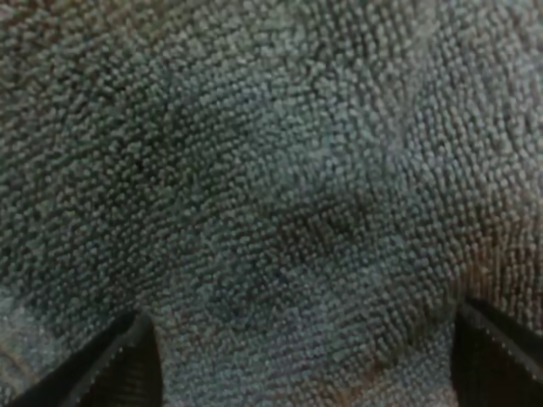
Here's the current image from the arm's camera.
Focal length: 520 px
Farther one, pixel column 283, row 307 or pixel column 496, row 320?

Pixel column 283, row 307

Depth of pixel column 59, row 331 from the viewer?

Approx. 11 centimeters

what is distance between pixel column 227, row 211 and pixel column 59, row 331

Approx. 4 centimeters

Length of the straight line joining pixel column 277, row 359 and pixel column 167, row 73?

Approx. 7 centimeters

